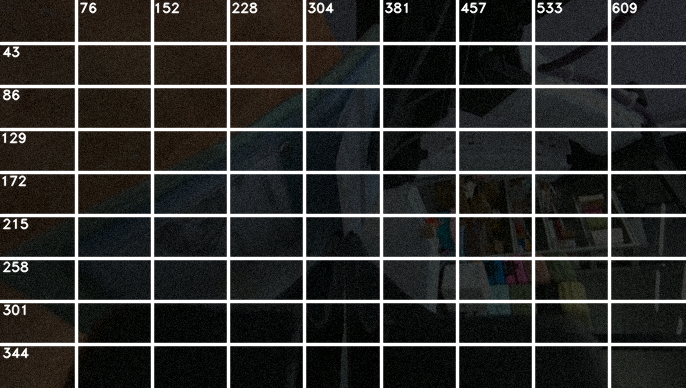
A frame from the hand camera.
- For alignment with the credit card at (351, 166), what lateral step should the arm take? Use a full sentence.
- The lateral offset of the credit card at (351, 166) from the gripper fingertips is 0.2 cm to the right.
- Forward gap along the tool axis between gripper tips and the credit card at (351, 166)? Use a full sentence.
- To be level with the credit card at (351, 166), the gripper must still advance 2.0 cm.
